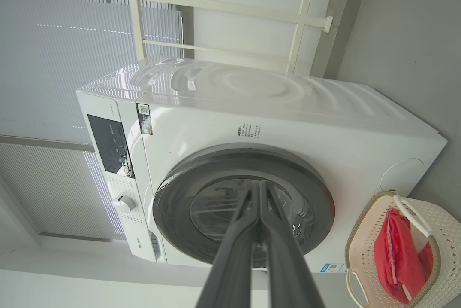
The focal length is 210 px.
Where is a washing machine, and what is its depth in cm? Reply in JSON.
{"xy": [204, 126], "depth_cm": 44.4}
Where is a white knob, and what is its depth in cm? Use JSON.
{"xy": [122, 203], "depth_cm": 57.8}
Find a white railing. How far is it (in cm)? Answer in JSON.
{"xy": [303, 20], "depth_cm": 112.1}
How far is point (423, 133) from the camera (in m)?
0.464
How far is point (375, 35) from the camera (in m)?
0.825
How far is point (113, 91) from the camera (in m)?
0.441
